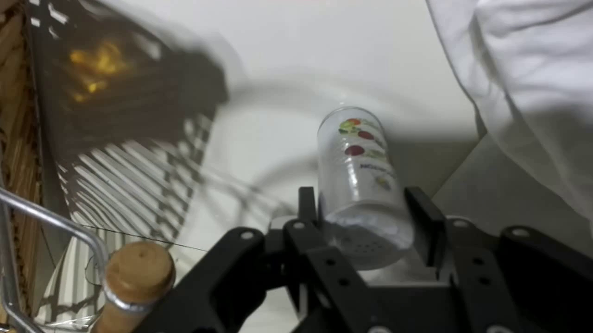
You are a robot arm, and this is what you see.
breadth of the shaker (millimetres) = 37
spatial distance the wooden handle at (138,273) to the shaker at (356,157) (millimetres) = 103
